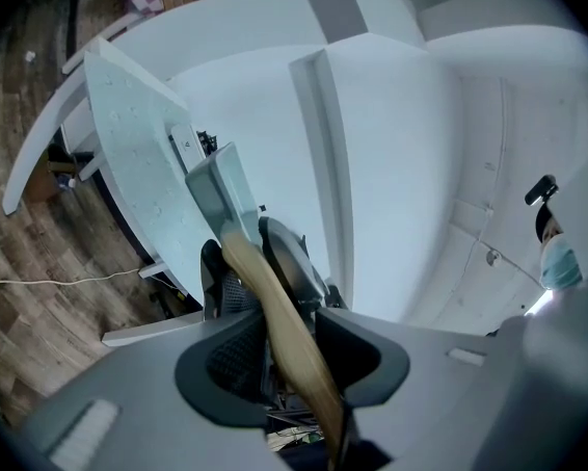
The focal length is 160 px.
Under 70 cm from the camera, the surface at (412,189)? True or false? False.
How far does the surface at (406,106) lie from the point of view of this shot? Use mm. 712 mm.
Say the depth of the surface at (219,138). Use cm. 68.4 cm.
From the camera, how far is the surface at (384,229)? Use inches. 45.8 in.
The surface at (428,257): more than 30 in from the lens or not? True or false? True.
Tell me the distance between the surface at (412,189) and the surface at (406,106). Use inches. 24.7 in.
